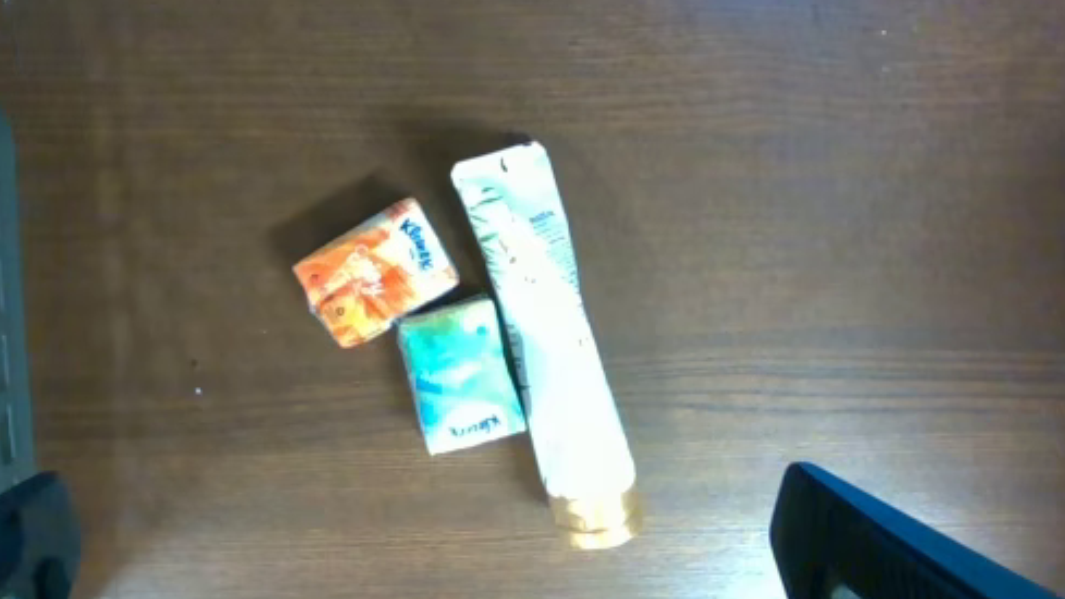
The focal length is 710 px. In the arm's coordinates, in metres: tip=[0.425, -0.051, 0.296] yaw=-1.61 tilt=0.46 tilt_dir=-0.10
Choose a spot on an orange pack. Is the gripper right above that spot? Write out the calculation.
Orange pack: pixel (377, 271)
Spot straight below the gripper: (411, 323)
Offset right in the picture ≈ -0.018 m
Offset up in the picture ≈ 0.027 m
Picture right, in the arm's axes = (cos(yaw), sin(yaw)) = (cos(-1.61), sin(-1.61)) = (-0.039, -0.999)
Picture up, in the arm's axes = (-sin(yaw), cos(yaw)) = (0.999, -0.039)
Move = offset right * picture right + offset up * picture up = -0.018 * (-0.039, -0.999) + 0.027 * (0.999, -0.039) = (0.028, 0.017) m
Goal = tip + move = (0.425, -0.051) + (0.028, 0.017) = (0.453, -0.034) m
Length of the move = sqrt(0.028^2 + 0.017^2) = 0.033 m
Lined up (within 0.02 m)? 0.033 >= 0.02, so no
